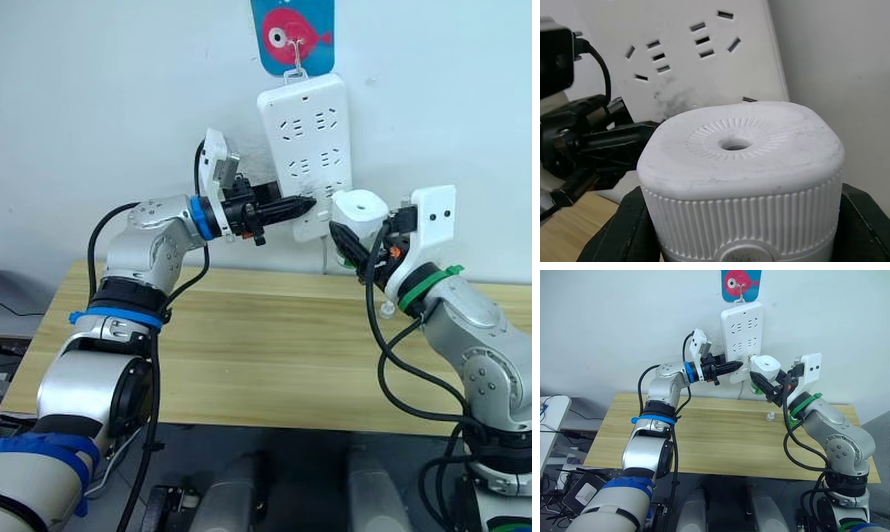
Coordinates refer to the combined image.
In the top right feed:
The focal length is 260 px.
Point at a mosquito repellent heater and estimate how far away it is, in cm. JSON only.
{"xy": [739, 198], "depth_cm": 5.9}
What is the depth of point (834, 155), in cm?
6.3
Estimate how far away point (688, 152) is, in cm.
7.3
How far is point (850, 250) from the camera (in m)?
0.071
